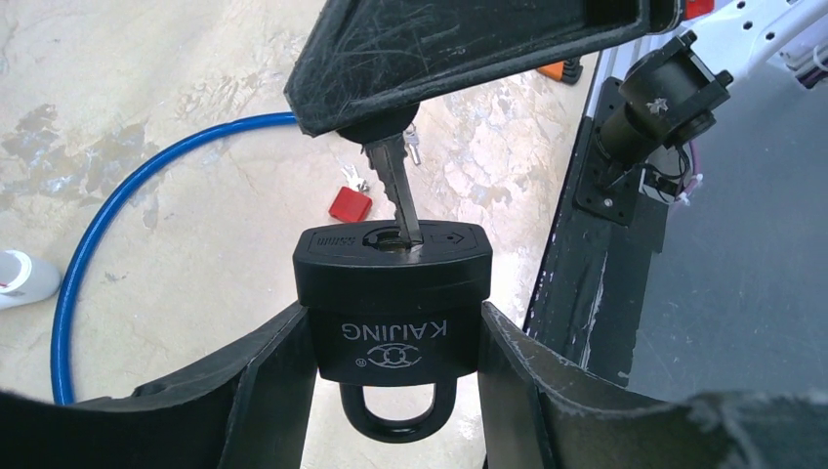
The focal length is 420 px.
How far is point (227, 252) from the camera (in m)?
0.393
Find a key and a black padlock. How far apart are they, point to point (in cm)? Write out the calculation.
Key: at (387, 150), depth: about 10.8 cm
Black padlock: at (392, 298), depth: about 11.3 cm
Difference across the image: about 3.9 cm
Depth difference = 11.3 - 10.8 = 0.5 cm
Distance = sqrt(difference across the image^2 + depth difference^2) = sqrt(3.9^2 + 0.5^2) = 3.9 cm
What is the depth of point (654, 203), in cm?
48.7
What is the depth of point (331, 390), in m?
0.369
